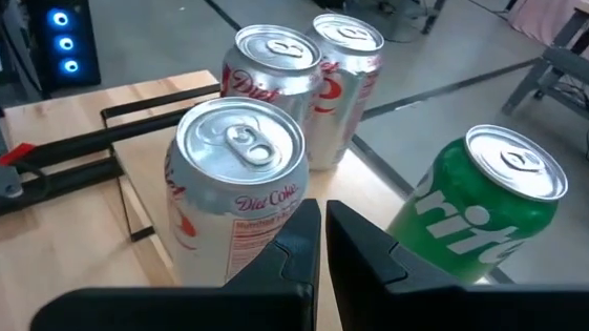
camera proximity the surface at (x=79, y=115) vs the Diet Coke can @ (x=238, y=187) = Diet Coke can @ (x=238, y=187)
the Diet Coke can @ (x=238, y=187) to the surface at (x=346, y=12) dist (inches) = 130.0
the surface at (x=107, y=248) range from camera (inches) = 14.7
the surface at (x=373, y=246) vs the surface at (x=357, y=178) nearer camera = surface at (x=373, y=246)
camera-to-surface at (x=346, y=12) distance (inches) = 121.0
